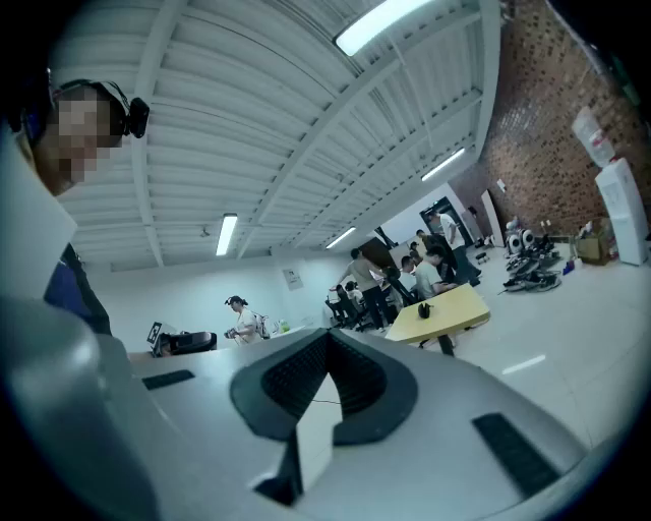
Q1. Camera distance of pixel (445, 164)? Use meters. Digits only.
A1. 2.522

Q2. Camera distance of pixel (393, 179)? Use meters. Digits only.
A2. 3.328

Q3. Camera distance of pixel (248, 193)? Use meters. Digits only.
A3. 2.146

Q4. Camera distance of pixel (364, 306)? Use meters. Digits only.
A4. 3.237

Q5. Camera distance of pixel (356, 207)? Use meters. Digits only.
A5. 3.998

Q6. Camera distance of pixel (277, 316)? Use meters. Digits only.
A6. 3.420

